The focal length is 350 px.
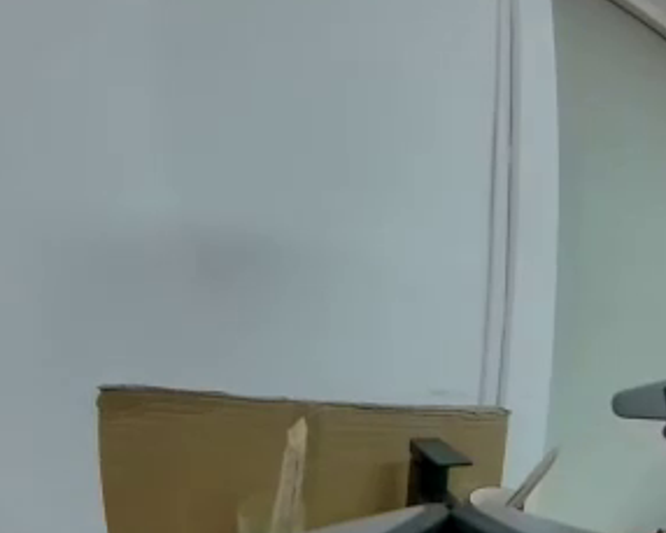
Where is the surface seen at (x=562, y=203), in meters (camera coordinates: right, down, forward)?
(0.557, -0.183, 0.761)

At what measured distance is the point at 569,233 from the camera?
747mm

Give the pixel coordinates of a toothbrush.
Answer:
[532,475]

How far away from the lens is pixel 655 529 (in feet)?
1.899

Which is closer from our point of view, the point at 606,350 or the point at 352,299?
the point at 352,299

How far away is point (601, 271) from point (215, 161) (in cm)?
89.4

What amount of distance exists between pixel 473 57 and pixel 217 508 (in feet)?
2.980

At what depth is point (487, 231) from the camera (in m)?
0.569

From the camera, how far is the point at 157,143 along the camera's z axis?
561 millimetres

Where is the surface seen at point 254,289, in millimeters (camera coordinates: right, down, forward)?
(-113, 32, 527)

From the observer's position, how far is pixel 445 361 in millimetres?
517

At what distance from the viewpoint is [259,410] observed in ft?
1.532

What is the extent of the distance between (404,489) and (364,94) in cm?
64.5

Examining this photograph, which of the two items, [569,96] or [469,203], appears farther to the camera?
[569,96]

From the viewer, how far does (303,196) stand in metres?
0.559

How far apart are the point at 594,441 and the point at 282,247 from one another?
85.1cm

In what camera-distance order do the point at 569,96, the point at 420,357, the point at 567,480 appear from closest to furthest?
1. the point at 420,357
2. the point at 567,480
3. the point at 569,96

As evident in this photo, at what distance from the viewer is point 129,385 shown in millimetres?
486
